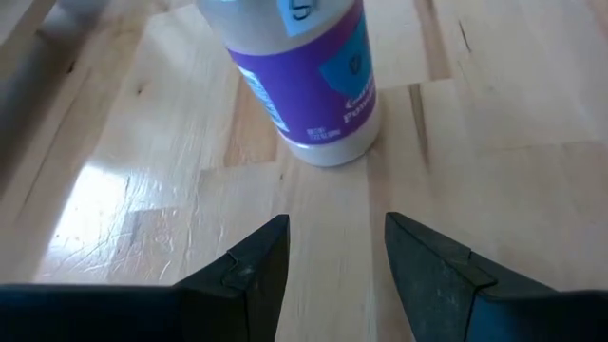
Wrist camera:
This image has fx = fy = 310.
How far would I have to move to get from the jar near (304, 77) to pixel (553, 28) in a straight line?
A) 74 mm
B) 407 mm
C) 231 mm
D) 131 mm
D
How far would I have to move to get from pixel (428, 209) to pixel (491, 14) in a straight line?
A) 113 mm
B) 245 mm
A
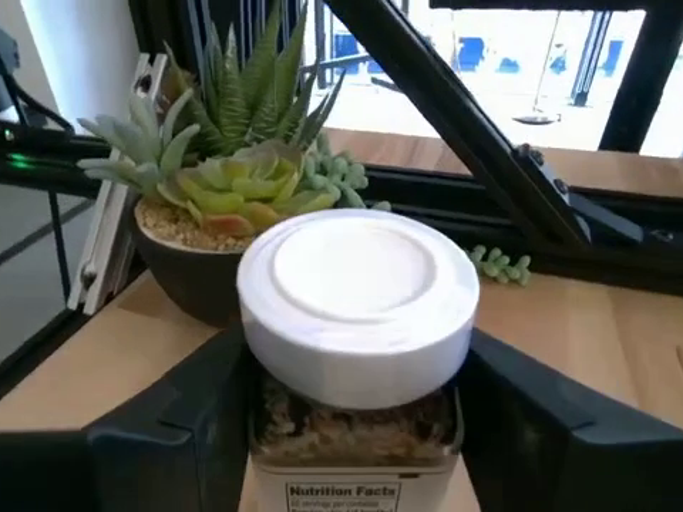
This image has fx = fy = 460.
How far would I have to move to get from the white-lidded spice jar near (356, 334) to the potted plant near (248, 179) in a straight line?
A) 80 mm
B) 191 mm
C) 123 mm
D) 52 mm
C
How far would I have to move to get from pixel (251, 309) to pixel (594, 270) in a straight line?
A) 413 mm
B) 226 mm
B
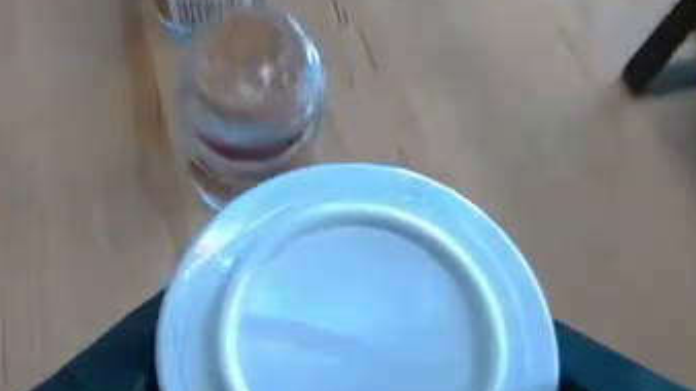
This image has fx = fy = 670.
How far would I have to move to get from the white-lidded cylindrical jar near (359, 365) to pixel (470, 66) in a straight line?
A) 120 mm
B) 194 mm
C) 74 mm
B
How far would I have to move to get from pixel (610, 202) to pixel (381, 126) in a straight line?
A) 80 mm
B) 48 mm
A
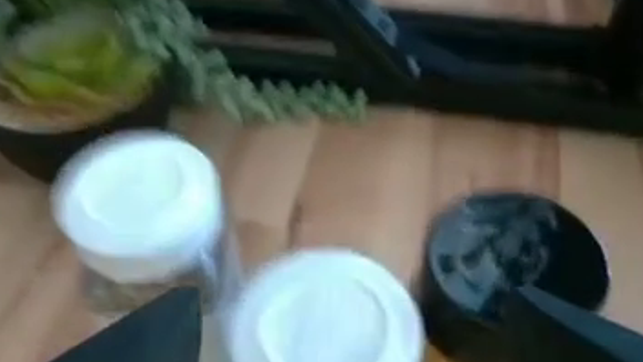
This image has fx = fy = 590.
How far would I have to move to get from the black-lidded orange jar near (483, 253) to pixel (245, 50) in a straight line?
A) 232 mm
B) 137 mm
A
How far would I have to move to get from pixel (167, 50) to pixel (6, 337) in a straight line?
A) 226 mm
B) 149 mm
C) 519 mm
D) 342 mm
B
